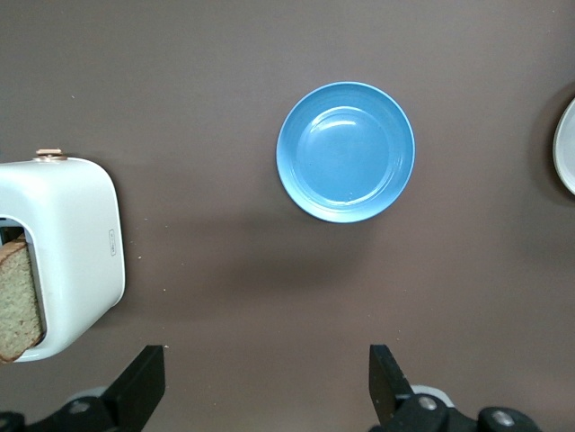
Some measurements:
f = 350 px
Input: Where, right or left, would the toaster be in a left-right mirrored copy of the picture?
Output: right
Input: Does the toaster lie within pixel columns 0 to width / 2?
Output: yes
